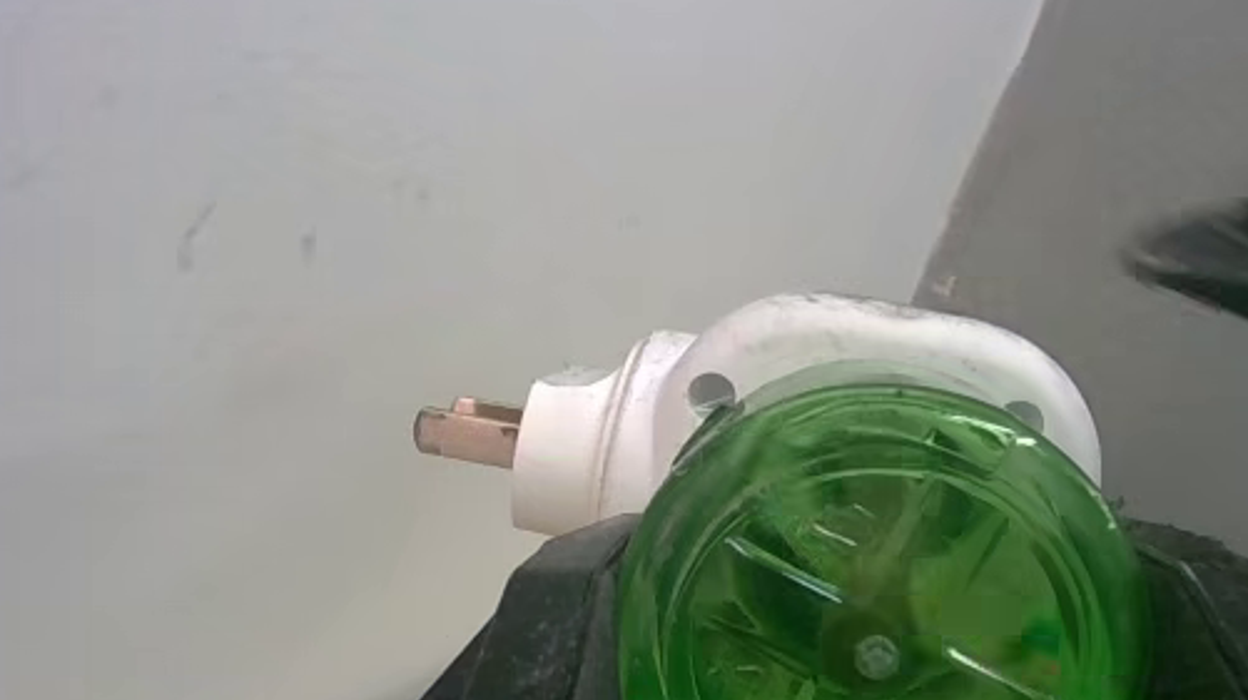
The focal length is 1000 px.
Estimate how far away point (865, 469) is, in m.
0.082
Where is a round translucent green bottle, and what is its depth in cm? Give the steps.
Location: (885, 606)
Edge pixels: (621, 638), (1147, 638)
Span in the image = 1147 - 621 = 526 px
True span ≈ 4.2 cm
Distance = focal length × true span / span in the image = 1000 × 4.2 / 526 = 8.0 cm
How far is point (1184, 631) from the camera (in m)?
0.075
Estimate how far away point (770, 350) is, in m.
0.107
